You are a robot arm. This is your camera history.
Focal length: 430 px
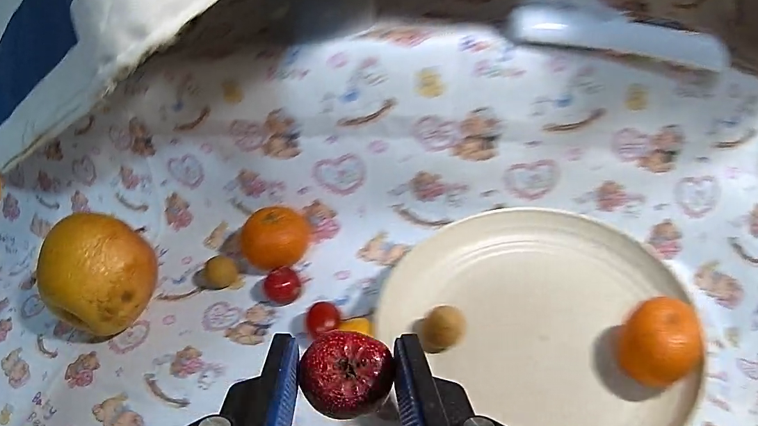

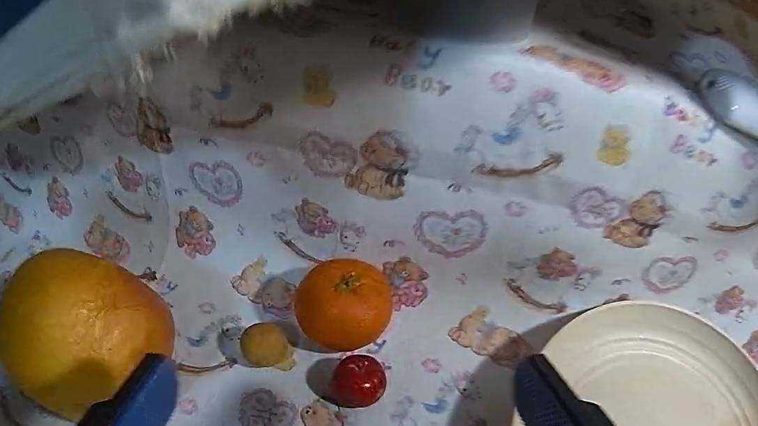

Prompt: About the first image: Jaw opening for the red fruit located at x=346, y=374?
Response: Approximately 26 mm.

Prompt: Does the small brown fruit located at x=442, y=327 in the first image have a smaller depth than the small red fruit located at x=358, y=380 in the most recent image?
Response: No.

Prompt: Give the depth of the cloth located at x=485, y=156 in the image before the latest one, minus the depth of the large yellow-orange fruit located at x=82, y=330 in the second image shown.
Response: 126 mm.

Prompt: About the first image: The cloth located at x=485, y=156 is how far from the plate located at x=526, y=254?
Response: Approximately 72 mm.

